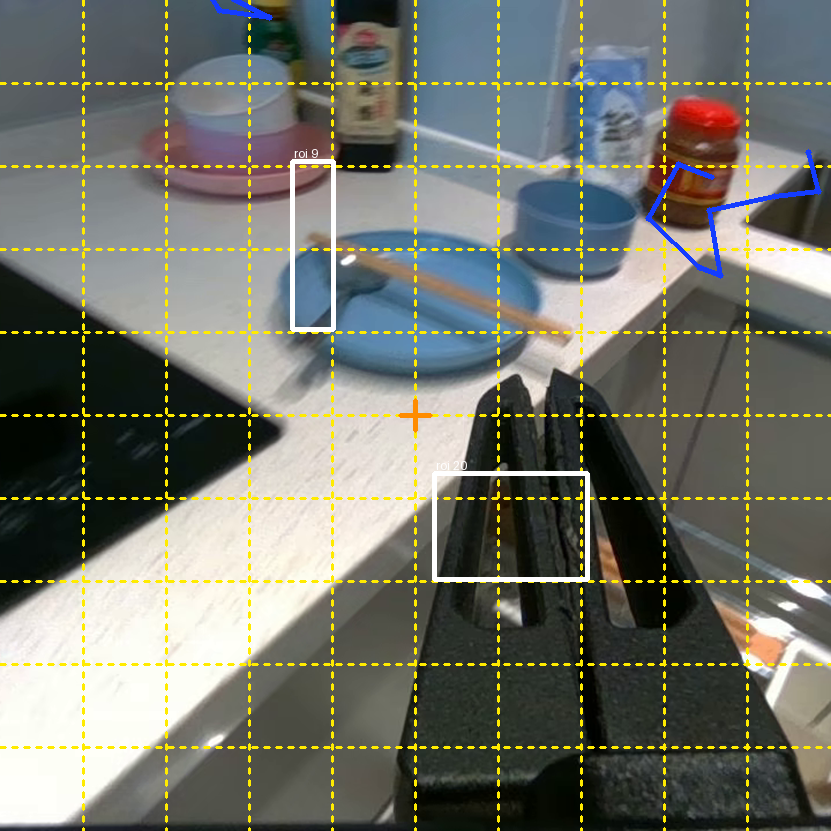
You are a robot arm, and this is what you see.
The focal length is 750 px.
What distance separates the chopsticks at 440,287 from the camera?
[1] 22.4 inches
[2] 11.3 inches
1
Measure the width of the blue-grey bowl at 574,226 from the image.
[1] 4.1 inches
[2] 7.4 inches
1
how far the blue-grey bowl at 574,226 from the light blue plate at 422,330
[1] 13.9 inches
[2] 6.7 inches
2
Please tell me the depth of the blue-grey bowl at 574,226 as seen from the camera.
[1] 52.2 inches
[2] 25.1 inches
2
